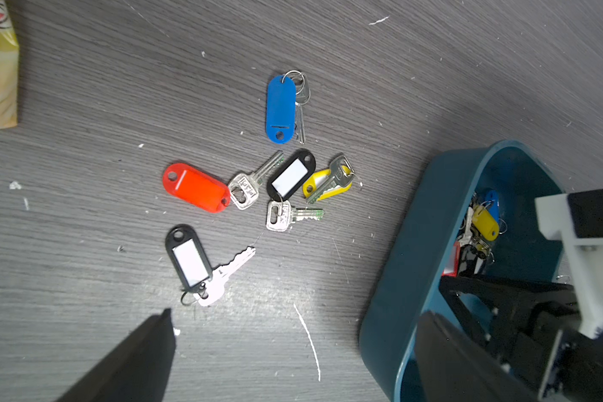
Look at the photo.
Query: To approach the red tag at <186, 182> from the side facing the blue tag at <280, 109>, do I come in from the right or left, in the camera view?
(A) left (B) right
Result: B
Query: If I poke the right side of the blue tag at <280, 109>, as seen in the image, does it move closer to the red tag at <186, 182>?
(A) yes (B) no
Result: A
